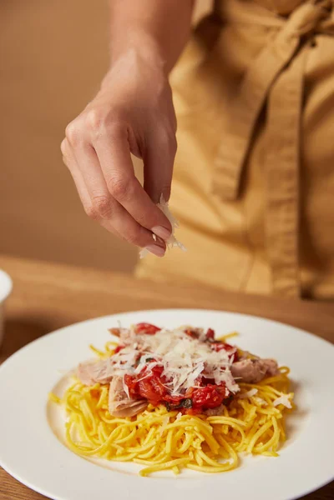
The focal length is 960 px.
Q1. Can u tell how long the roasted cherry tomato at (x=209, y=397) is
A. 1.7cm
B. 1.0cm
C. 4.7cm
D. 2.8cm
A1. D

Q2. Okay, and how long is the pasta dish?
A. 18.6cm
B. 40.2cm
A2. A

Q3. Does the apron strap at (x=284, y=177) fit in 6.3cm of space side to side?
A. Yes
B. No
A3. A

